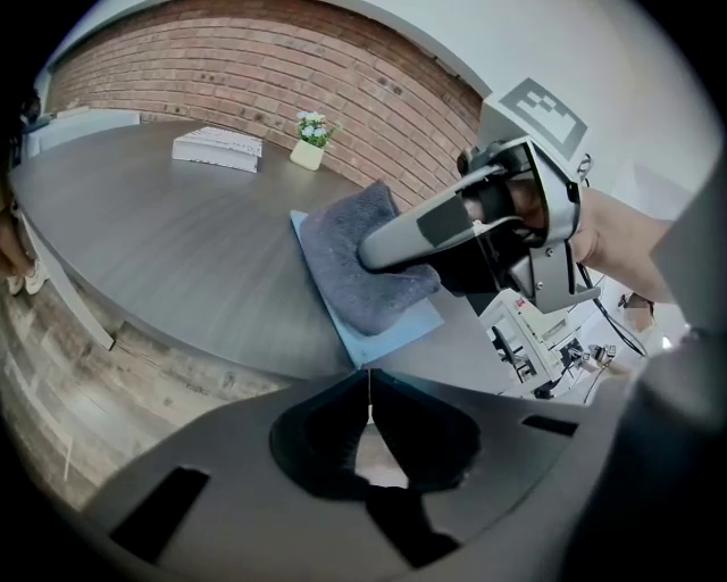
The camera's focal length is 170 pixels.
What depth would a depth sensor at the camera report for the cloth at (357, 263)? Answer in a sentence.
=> Along the camera's viewing axis, the cloth at (357, 263) is 11.7cm out.
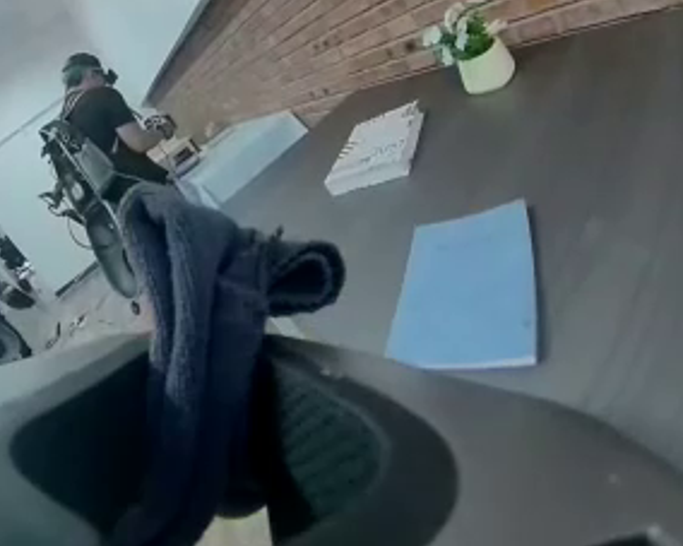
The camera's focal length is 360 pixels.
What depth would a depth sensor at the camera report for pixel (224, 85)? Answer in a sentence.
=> Along the camera's viewing axis, pixel (224, 85) is 194.7cm out.
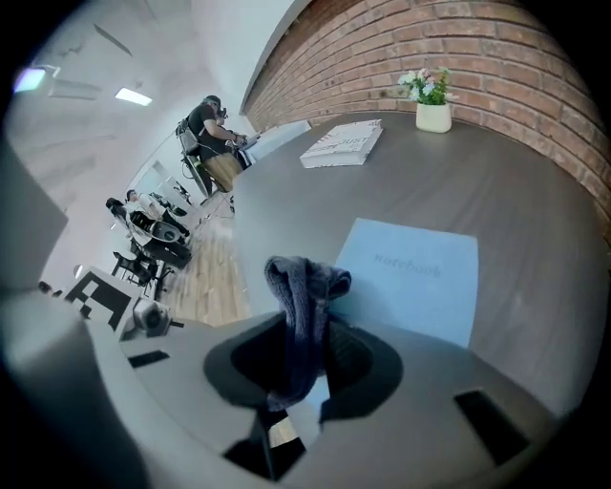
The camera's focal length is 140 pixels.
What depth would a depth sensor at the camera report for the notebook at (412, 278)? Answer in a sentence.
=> Along the camera's viewing axis, the notebook at (412, 278) is 12.0cm out.
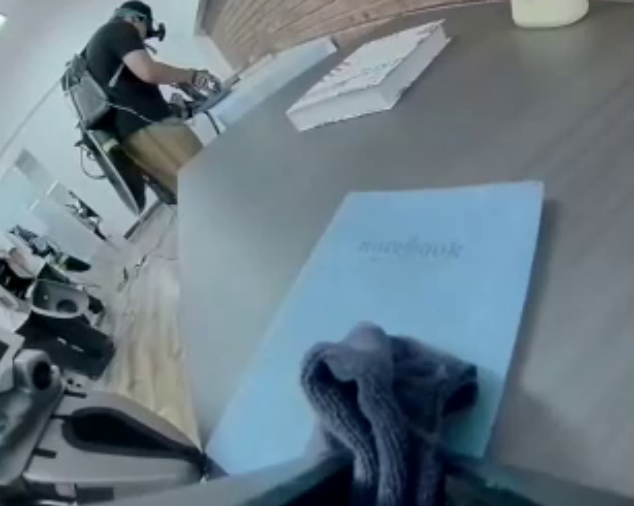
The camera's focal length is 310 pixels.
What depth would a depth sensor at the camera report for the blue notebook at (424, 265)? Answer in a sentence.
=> Along the camera's viewing axis, the blue notebook at (424, 265) is 16.5cm out.
